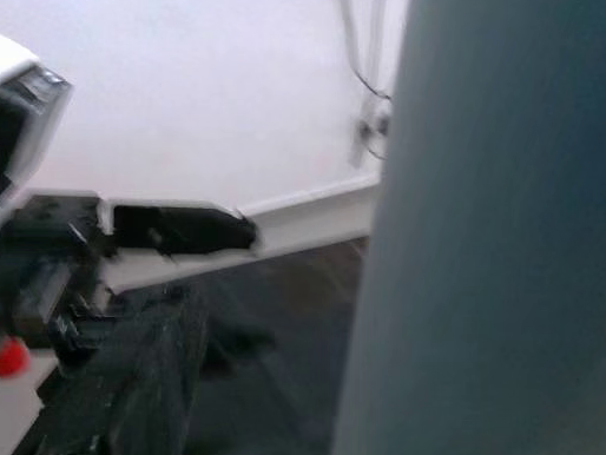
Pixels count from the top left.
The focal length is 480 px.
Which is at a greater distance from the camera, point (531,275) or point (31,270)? point (31,270)
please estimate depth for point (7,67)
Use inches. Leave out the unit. 6
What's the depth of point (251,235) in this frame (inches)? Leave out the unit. 9
